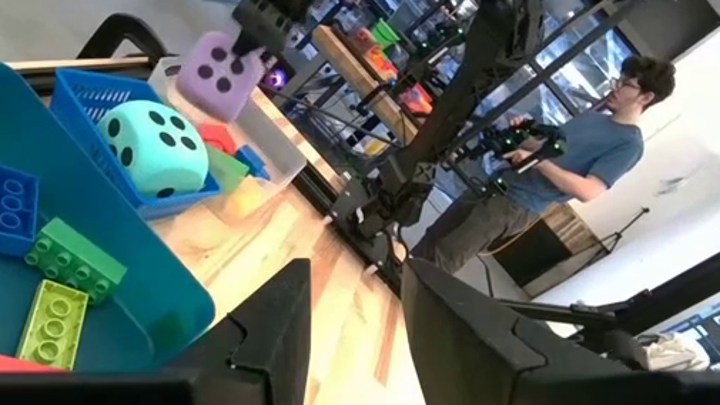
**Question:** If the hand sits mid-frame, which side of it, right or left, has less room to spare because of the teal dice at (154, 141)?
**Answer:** left

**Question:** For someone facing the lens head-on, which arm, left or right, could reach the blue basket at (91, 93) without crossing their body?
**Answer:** right

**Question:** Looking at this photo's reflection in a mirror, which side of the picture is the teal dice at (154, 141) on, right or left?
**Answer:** right

